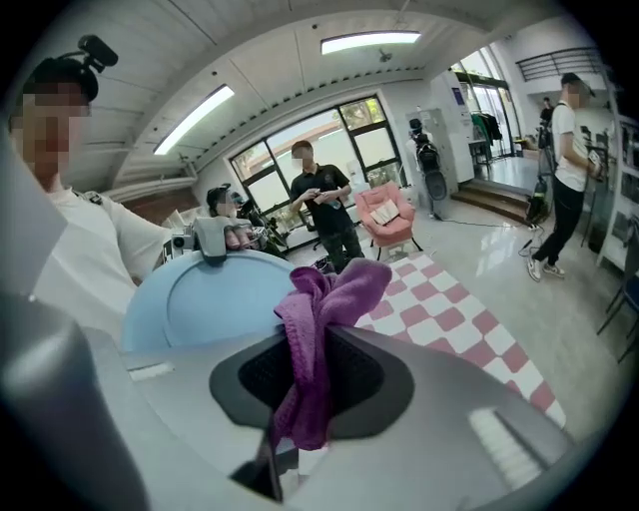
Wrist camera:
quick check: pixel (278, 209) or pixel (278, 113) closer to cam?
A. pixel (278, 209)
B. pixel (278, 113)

B

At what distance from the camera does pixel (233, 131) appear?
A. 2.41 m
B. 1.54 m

A

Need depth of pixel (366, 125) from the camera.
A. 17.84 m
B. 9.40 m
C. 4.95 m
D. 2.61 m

D

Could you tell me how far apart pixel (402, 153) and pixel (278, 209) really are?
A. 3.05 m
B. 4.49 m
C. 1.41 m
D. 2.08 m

A

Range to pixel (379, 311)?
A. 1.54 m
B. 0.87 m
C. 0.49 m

C

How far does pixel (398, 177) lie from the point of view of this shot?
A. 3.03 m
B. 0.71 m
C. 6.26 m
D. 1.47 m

A

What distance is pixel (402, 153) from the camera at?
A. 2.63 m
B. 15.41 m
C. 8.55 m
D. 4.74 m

A

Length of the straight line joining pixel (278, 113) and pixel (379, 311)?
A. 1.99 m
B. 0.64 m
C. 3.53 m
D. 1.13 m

C

